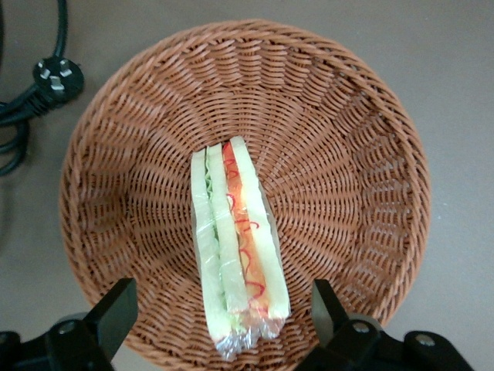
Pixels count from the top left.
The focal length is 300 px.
What would it take, sideways and vertically, for the arm to point at the basket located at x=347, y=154? Use a full sentence.
Answer: The move is 0.103 m to the right and 0.065 m up.
distance camera the sandwich
Tell me briefly.
Answer: I'd say 0.187 m.
Along the approach axis only, how far from the fingertips to the basket? Tell me briefly.
Answer: Looks like 0.122 m.
What is the two-direction offset between the gripper axis and the sandwich? Use a full sentence.
Answer: Move 0.004 m to the right and 0.007 m up to align with the sandwich.
